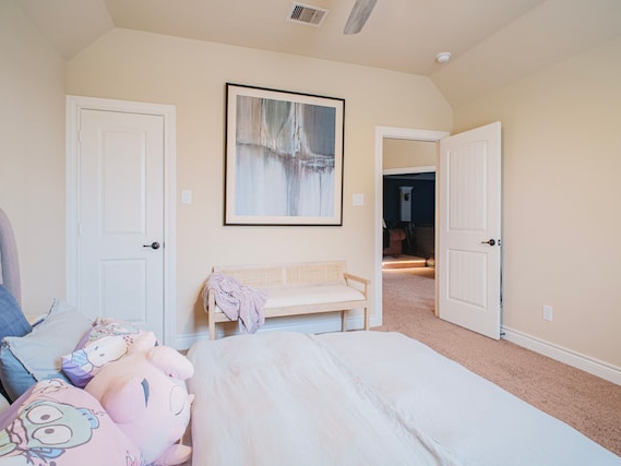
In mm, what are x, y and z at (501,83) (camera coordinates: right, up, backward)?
(1872, 1465, -3217)

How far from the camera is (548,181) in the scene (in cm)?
285

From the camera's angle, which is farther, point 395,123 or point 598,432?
point 395,123

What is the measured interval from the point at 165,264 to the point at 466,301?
3.02 meters

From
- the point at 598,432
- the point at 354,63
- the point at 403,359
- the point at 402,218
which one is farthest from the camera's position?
the point at 402,218

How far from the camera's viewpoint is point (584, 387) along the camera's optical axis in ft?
7.52

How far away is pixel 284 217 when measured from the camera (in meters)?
3.19

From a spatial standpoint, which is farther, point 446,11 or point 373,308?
point 373,308

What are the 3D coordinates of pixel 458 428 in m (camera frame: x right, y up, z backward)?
(0.43, -0.56, -0.94)

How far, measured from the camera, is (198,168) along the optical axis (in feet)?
9.68

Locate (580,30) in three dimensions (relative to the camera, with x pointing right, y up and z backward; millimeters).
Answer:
(1998, 1505, -2434)

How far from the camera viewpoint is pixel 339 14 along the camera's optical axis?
8.45 ft

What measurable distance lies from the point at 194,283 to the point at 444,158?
2974 mm

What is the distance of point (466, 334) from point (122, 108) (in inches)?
150

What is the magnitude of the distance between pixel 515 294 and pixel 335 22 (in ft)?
9.67

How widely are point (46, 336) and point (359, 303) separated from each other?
236 cm

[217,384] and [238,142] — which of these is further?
[238,142]

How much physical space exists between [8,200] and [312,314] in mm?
2498

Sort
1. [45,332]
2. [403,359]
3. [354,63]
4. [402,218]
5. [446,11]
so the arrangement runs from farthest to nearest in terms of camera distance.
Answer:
[402,218]
[354,63]
[446,11]
[403,359]
[45,332]

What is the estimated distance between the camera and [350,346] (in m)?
1.53

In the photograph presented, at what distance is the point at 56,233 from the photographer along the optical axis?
8.19 feet

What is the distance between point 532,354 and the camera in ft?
9.41

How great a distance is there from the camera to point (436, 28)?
2.79 metres
